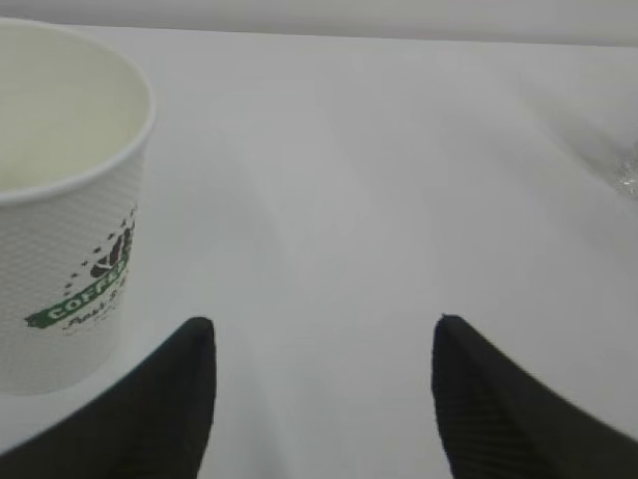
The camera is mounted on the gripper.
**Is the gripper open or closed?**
The gripper is open.

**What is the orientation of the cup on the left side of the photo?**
Upright

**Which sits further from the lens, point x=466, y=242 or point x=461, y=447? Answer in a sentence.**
Between point x=466, y=242 and point x=461, y=447, the one that lies farther from the camera is point x=466, y=242.

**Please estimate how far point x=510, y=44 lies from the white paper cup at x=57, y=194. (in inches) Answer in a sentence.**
Measured point to point, point x=510, y=44 and the white paper cup at x=57, y=194 are 22.1 in apart.

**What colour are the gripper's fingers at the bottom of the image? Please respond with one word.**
Black

